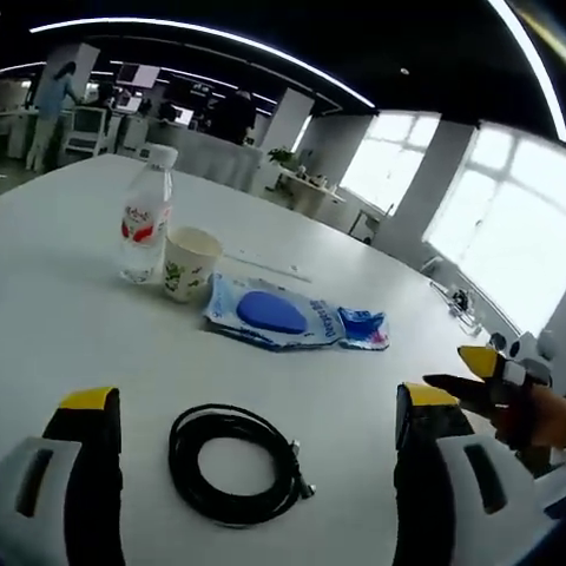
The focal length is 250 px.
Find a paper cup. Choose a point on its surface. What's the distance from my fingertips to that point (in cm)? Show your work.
Where the fingertips would meet: pixel (253, 377), depth ≈ 12.4 cm
Paper cup: pixel (190, 262), depth ≈ 27.6 cm
Forward = object depth - fingertip depth = 27.6 - 12.4 = 15.2 cm
Right of the fingertips ≈ -7.5 cm
Down from the fingertips ≈ -7.2 cm
Total distance = √(forward² + right² + down²) = √(15.2² + (-7.5)² + (-7.2)²) = 18.4 cm
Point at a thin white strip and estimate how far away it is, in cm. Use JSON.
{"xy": [268, 265], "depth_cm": 50.9}
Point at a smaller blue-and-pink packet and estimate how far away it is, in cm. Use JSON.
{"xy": [363, 326], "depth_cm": 42.2}
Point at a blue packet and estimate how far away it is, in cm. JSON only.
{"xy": [274, 313], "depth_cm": 35.6}
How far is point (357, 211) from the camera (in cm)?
356.6
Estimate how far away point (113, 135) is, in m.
2.909
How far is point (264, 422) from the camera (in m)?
0.203
